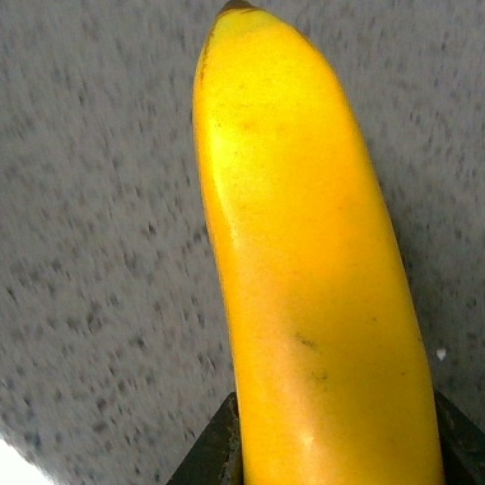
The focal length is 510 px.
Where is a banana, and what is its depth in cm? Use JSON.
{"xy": [343, 471], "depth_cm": 6.9}
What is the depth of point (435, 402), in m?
0.089
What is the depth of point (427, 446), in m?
0.075
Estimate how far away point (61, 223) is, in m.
0.135
